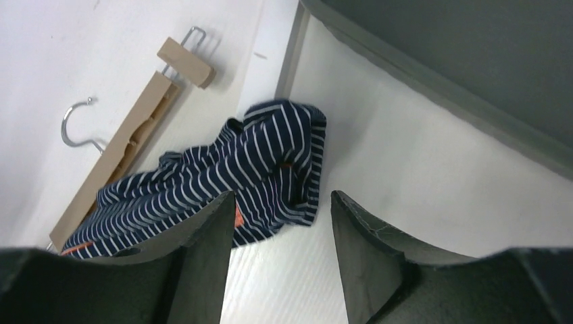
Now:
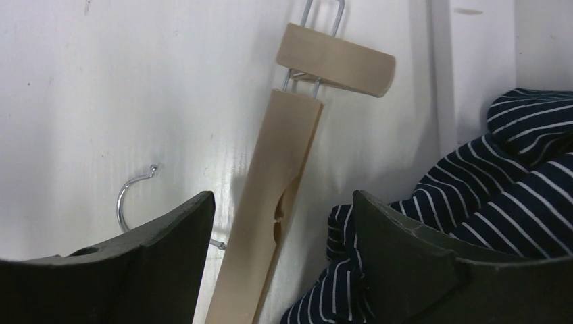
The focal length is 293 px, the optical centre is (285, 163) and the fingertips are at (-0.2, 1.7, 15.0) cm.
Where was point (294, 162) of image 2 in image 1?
[147, 112]
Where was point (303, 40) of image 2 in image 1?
[172, 47]
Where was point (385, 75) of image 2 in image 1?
[202, 75]
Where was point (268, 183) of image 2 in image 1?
[132, 121]
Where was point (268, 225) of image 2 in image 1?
[124, 143]
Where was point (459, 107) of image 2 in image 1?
[239, 107]
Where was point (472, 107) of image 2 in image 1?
[245, 108]
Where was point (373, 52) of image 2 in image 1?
[201, 62]
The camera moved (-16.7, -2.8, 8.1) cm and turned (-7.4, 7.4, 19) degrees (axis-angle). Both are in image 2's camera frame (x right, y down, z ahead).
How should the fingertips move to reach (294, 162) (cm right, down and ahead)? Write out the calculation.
Match in image 1: (147, 112)
Lens distortion: small
Without the rotation = (147, 112) rotated by (7.4, -7.4, -19) degrees = (77, 127)
Parallax in x = 77 - 294 = -217 px
Pixels from centre = 77 - 285 = -208 px
Depth = (focal length * move right - pixels from centre * move ahead) / parallax = (293 * (-16.7) - (-208) * 8.1) / (-217) = (-4893.1 - (-1684.8)) / (-217) = -3208.3 / (-217) = 14.8 cm
Right of the camera = (x - centre x) * depth / focal length = (294 - 285) * 14.8 / 293 = 0.5 cm
Down from the camera = (y - centre y) * depth / focal length = (162 - 163) * 14.8 / 293 = -0.1 cm
From the fingertips = (right, down, depth) - fingertips = (0.5, -0.1, 14.8) - (-0.2, 1.7, 15.0) = (0.7, -1.8, -0.2) cm
Would the fingertips close on that exact spot? maybe
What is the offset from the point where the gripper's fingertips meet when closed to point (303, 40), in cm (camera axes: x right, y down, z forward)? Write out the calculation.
Match in image 1: (172, 47)
Lens distortion: small
Without the rotation = (172, 47) rotated by (7.4, -7.4, -19) degrees = (75, 48)
Parallax in x = 75 - 303 = -228 px
Pixels from centre = 75 - 285 = -210 px
Depth = (focal length * move right - pixels from centre * move ahead) / parallax = (293 * (-16.7) - (-210) * 8.1) / (-228) = (-4893.1 - (-1701)) / (-228) = -3192.1 / (-228) = 14.0 cm
Right of the camera = (x - centre x) * depth / focal length = (303 - 285) * 14.0 / 293 = 0.9 cm
Down from the camera = (y - centre y) * depth / focal length = (40 - 163) * 14.0 / 293 = -5.9 cm
From the fingertips = (right, down, depth) - fingertips = (0.9, -5.9, 14.0) - (-0.2, 1.7, 15.0) = (1.1, -7.6, -1.0) cm
Would the fingertips close on that exact spot? no
